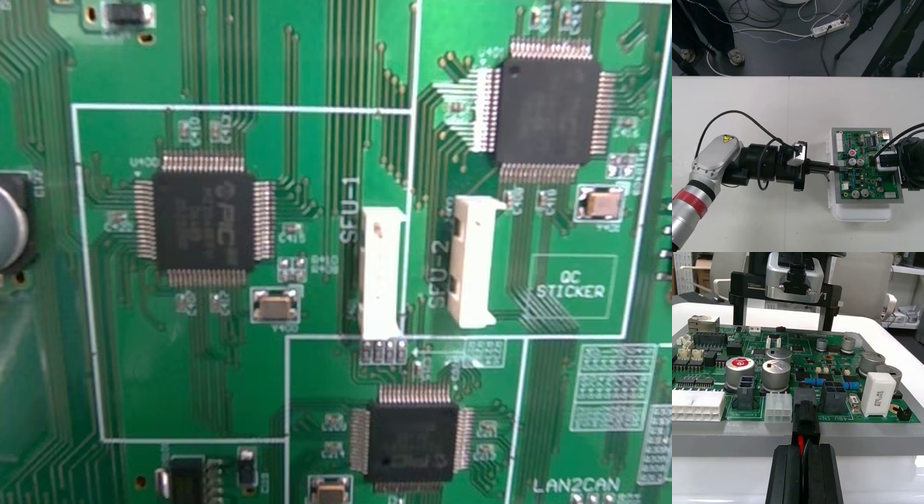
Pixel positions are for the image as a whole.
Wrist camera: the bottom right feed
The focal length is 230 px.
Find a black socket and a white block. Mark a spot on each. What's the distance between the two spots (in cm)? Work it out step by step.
Black socket: pixel (805, 396), depth ≈ 13.0 cm
White block: pixel (876, 392), depth ≈ 12.9 cm
Difference across the image ≈ 4.0 cm
Depth difference = 13.0 - 12.9 = 0.1 cm
Distance = √(difference across the image² + depth difference²) = √(4.0² + 0.1²) = 4.0 cm
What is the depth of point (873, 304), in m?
1.832
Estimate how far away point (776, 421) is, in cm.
12.1
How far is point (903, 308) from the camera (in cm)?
301.7
